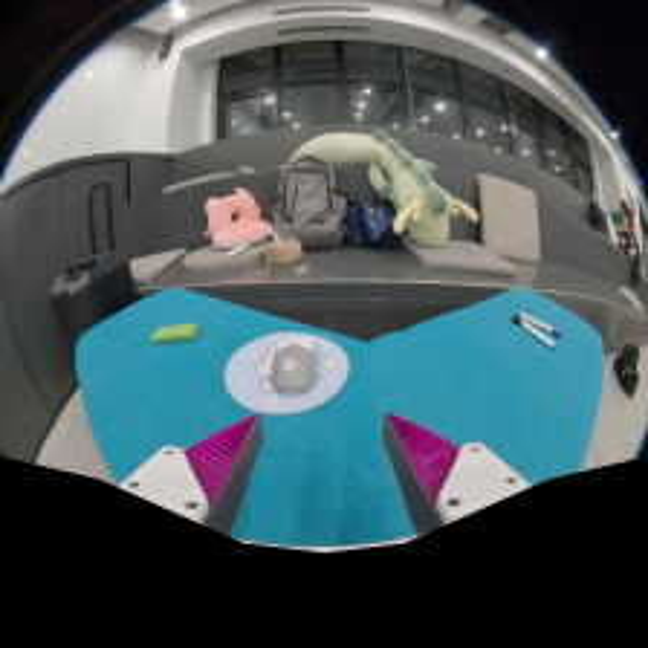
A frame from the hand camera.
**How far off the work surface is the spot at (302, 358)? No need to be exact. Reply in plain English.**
It's 2in up.

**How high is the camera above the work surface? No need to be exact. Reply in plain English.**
The camera is at 10in.

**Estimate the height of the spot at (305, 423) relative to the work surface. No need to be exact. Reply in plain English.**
Its height is 0in.

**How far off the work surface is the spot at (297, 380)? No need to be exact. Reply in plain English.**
Its height is 1in.

